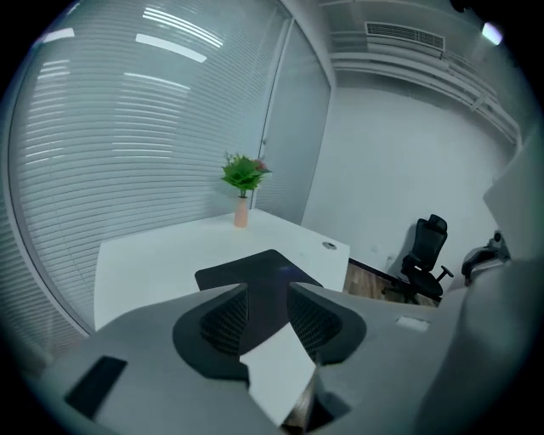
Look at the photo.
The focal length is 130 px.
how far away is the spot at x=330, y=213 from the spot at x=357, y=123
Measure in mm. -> 1315 millimetres
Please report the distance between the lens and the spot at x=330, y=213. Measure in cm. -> 175 centimetres
